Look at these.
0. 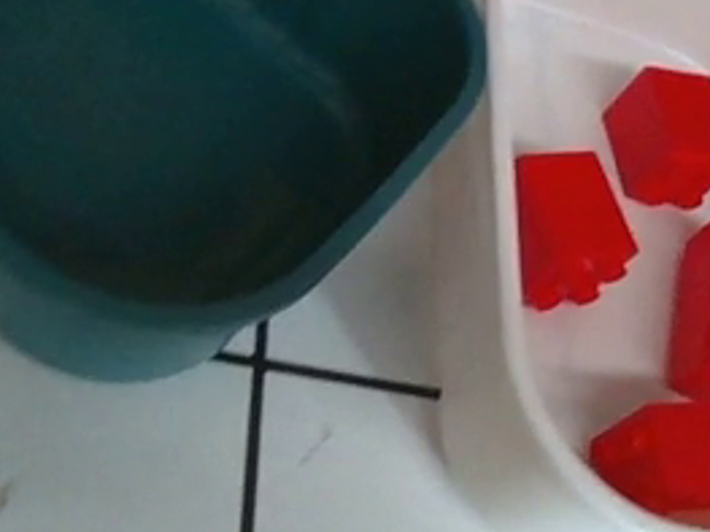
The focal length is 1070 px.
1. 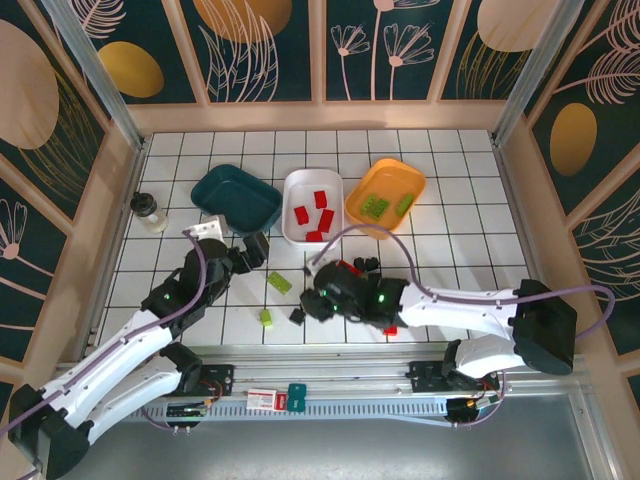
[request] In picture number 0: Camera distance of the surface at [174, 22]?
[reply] Approx. 13.5 inches
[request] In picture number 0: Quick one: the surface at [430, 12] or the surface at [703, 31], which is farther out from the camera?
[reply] The surface at [703, 31]
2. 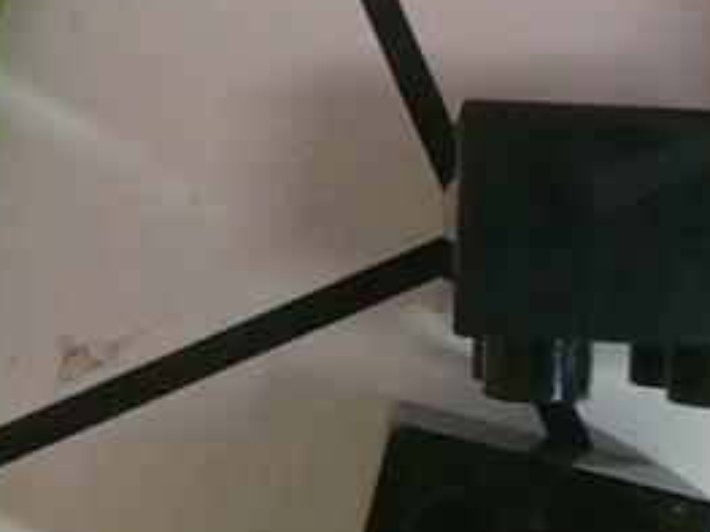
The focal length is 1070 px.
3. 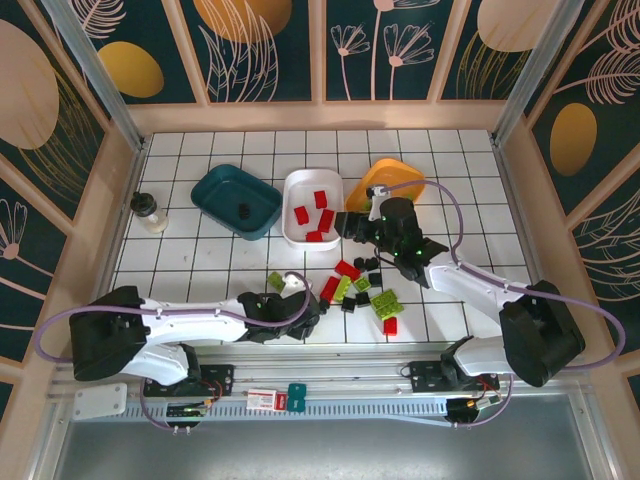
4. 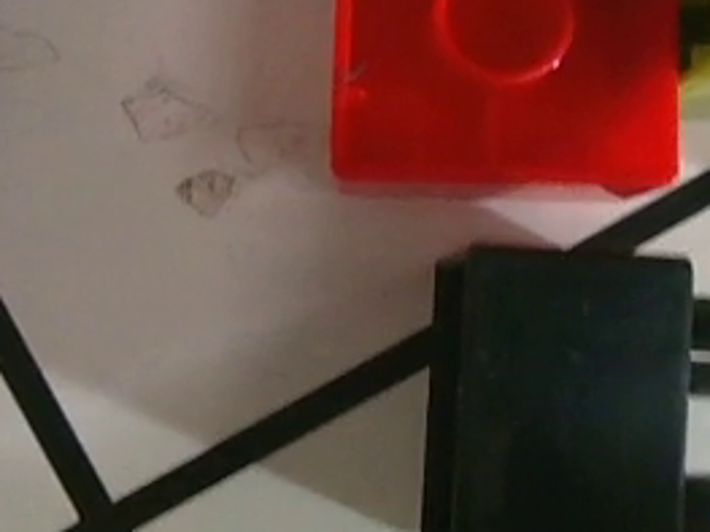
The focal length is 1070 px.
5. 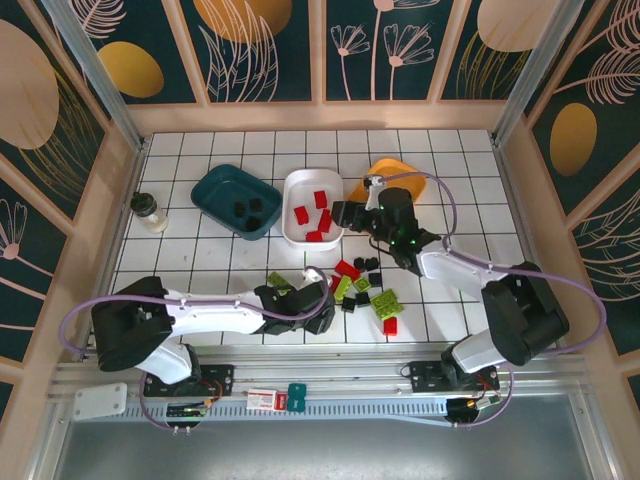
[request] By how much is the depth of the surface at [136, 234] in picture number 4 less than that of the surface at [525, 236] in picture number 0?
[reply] 8.4 inches
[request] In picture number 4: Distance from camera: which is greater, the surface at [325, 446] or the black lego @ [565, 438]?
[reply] The surface at [325, 446]
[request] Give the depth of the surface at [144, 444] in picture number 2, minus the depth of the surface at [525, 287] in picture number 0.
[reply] -8.6 inches
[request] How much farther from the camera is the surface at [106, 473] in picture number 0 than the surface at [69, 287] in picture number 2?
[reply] 6.1 inches
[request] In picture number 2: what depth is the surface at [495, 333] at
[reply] Approx. 3.3 inches
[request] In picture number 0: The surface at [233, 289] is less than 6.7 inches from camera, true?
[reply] No
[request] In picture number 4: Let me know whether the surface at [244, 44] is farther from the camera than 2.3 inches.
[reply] Yes
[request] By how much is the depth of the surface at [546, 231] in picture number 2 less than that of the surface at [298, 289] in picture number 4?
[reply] 1.4 inches
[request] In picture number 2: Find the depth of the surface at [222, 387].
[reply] Approx. 4.6 inches
